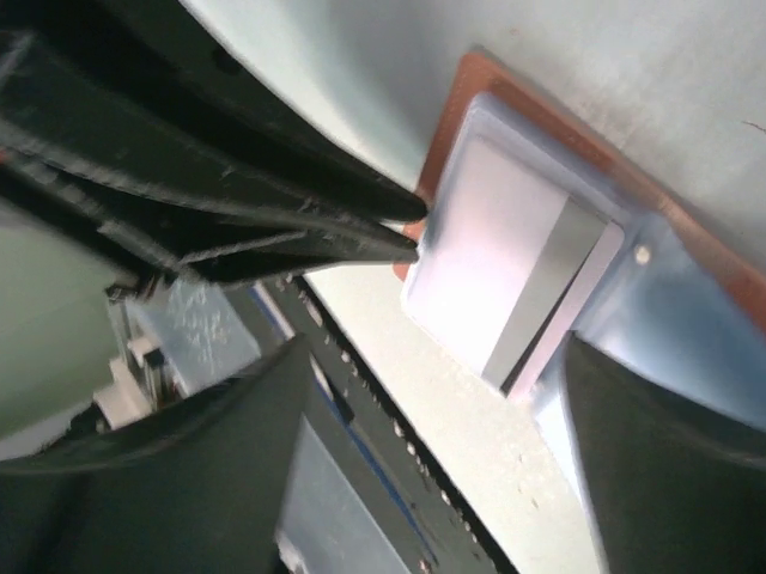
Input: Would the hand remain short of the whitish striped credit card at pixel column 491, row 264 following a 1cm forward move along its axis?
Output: Yes
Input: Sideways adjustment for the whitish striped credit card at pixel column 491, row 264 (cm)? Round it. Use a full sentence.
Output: For the fingers to line up with the whitish striped credit card at pixel column 491, row 264, the hand should shift 2cm right.
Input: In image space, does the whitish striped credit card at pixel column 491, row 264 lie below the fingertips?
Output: No.
